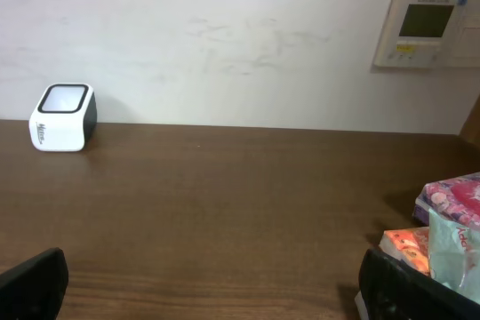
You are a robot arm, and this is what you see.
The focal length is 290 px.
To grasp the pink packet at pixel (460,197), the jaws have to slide right.
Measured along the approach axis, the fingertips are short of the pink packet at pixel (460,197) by 21.3 cm.
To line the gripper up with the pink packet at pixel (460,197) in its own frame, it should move 29.1 cm right and 10.7 cm down.
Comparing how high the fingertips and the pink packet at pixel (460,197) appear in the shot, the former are lower.
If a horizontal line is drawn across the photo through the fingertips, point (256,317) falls below it.
